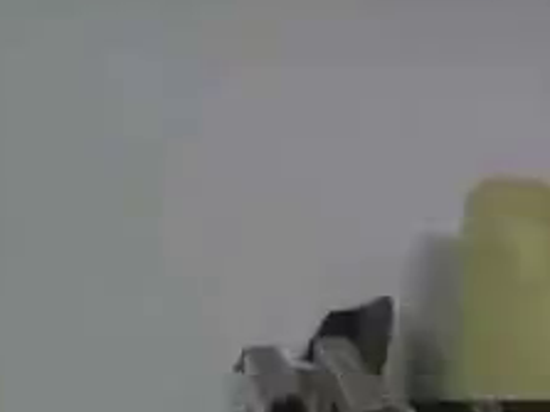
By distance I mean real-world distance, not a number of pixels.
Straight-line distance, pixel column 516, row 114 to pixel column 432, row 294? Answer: 6.3 inches.
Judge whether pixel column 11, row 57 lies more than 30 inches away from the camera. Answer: No.
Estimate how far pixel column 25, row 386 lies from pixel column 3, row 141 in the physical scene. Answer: 4.5 inches.
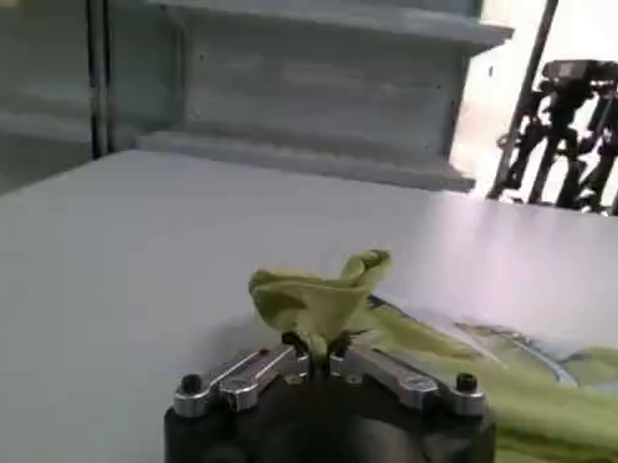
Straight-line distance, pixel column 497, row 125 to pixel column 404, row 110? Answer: 13.0 inches.
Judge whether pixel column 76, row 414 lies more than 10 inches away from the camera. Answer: No.
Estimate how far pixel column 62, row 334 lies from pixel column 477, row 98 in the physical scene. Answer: 57.2 inches.
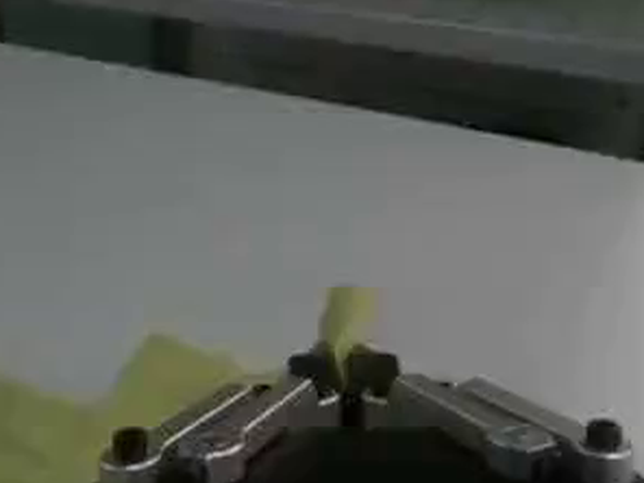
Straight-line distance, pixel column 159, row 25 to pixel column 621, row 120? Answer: 34.3 inches.
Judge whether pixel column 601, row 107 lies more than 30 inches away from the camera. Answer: Yes.
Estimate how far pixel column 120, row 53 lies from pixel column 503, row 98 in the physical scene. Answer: 27.9 inches.
